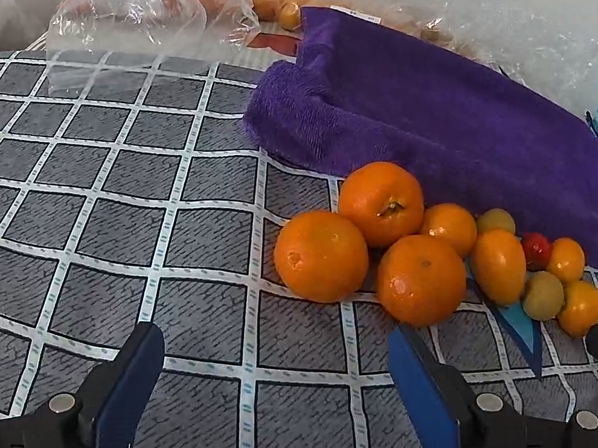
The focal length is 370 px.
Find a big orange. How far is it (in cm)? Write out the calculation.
Position in the image: (319, 254)
Endpoints: (277, 240), (366, 272)
Apparent size = sqrt((366 - 277)^2 + (272 - 240)^2) = 95 px
True size: about 3.8 cm
Distance from the camera = focal length * true size / apparent size = 370 * 3.8 / 95 = 14.8 cm
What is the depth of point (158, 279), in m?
0.15
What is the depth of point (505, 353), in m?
0.15
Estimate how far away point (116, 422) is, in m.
0.07
